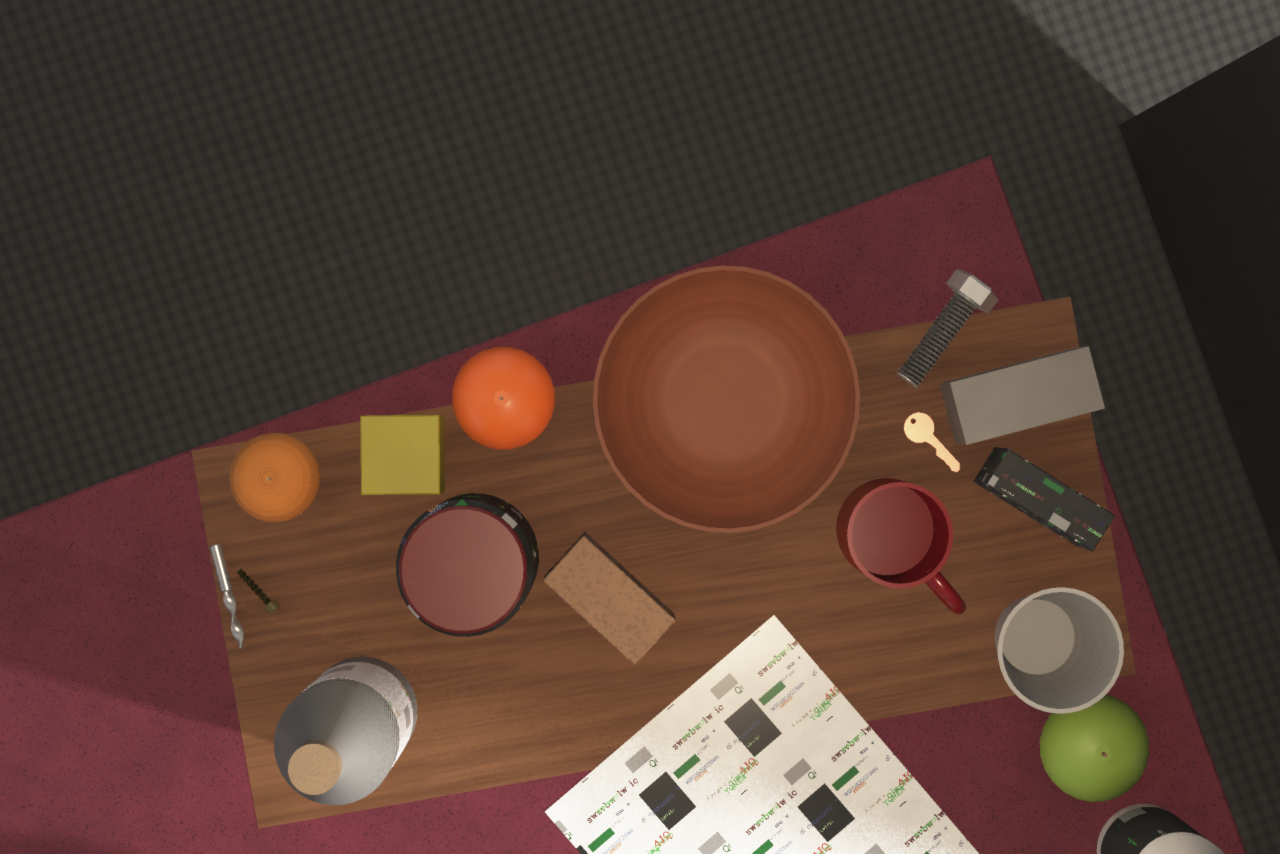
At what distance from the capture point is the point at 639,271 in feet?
8.334

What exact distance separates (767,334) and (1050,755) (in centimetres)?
34.6

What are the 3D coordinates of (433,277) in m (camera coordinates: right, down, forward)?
(-0.192, -0.139, 2.539)

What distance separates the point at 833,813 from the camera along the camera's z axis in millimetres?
1901

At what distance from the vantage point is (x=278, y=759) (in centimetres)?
170.7

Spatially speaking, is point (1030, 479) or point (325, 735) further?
point (1030, 479)

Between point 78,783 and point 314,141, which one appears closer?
point 78,783

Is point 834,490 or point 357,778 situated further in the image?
point 834,490

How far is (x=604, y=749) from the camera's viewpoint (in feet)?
6.234

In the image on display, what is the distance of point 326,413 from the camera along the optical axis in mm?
1897

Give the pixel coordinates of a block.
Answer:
(1022, 395)

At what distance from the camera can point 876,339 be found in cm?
189.9

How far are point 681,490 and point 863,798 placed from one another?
0.820 feet

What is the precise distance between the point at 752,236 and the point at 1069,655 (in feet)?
2.463

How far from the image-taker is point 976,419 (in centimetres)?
183.7

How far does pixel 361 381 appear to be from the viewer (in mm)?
2539

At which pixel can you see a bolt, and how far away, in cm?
(947,324), 187.8 cm

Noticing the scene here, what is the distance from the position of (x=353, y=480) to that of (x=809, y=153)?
790 mm

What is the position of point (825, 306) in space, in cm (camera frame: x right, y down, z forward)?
(12.9, -8.4, 189.9)
